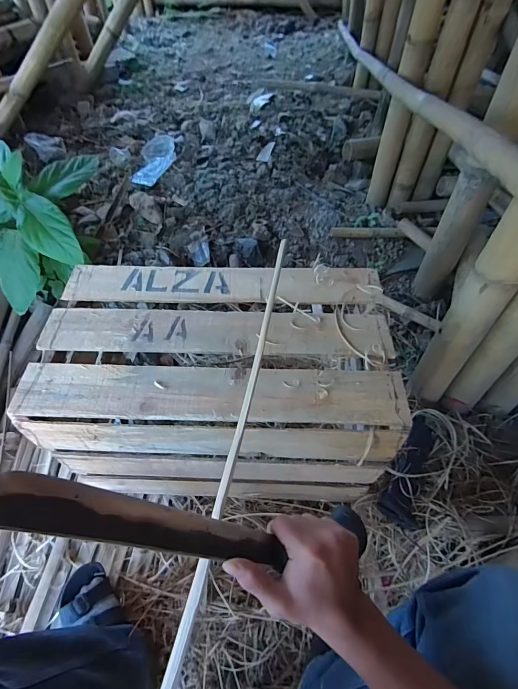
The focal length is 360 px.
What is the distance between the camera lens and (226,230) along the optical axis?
4.751ft

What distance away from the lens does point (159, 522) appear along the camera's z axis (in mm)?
286

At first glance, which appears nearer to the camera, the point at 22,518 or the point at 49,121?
the point at 22,518

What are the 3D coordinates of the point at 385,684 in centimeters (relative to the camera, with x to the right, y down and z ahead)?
(10.5, 28.5, 28.1)

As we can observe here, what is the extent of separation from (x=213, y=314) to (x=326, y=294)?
0.677ft

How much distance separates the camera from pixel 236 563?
295 millimetres

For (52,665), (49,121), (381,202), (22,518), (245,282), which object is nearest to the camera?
(22,518)

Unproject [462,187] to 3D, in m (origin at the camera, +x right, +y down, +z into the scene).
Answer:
(0.522, -0.400, 1.027)

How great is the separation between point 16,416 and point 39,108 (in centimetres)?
229.7

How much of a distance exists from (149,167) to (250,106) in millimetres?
845

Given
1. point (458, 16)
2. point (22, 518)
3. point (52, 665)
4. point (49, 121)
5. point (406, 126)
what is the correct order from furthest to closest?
1. point (49, 121)
2. point (406, 126)
3. point (458, 16)
4. point (52, 665)
5. point (22, 518)

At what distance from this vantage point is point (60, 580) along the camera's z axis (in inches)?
25.53

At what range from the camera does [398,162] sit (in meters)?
1.425

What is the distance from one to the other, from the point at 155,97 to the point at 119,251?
1353mm

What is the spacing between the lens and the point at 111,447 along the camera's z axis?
1.838 feet

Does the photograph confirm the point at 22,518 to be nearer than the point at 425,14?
Yes

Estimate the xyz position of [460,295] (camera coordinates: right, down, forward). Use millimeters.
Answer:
(382, -87, 734)

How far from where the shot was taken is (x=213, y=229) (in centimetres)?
145.8

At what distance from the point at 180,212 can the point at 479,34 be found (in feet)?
3.471

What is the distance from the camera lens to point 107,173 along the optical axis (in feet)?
5.328

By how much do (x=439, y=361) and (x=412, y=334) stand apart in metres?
0.336

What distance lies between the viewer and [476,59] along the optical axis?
1.210 meters

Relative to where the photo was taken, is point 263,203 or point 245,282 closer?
point 245,282
